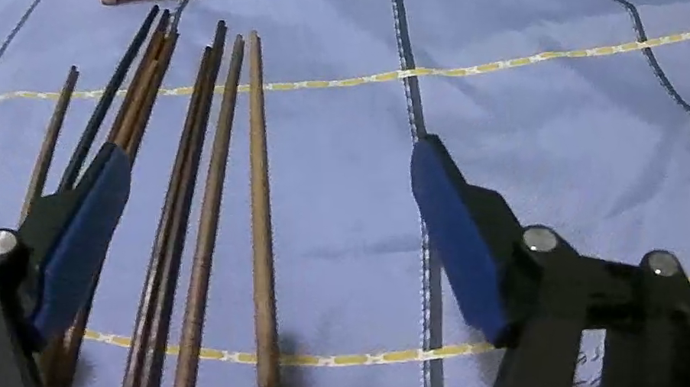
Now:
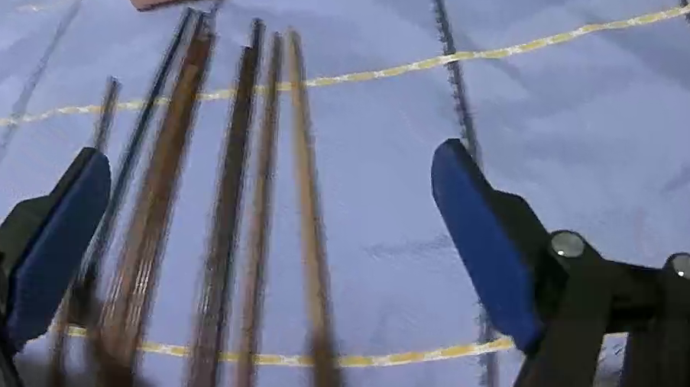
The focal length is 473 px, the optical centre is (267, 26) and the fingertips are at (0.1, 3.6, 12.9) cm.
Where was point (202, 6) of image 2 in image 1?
[168, 4]
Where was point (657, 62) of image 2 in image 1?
[613, 91]
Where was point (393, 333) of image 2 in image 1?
[336, 336]
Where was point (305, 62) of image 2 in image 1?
[264, 66]
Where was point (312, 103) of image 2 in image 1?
[268, 106]
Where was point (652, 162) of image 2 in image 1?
[601, 184]
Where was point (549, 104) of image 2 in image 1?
[502, 123]
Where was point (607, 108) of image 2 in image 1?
[559, 131]
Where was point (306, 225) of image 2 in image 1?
[258, 223]
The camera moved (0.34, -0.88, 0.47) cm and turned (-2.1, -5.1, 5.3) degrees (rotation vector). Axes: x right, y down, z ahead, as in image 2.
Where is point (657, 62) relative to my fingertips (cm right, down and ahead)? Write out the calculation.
Match in image 1: (613, 91)
Lens distortion: too large to triangulate
Depth by eye ≈ 19.1 cm
Right of the camera ≈ 21.2 cm
Down from the camera ≈ 2.0 cm
Offset = (right, down, depth) - fingertips = (21.2, 2.0, 19.1) - (0.1, 3.6, 12.9) = (21.1, -1.6, 6.2) cm
Between the fingers? no
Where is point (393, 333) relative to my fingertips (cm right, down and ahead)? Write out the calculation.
Match in image 1: (336, 336)
Lens distortion: too large to triangulate
Depth by eye ≈ 15.9 cm
Right of the camera ≈ 5.2 cm
Down from the camera ≈ 12.7 cm
Offset = (right, down, depth) - fingertips = (5.2, 12.7, 15.9) - (0.1, 3.6, 12.9) = (5.1, 9.1, 3.0) cm
Between the fingers? no
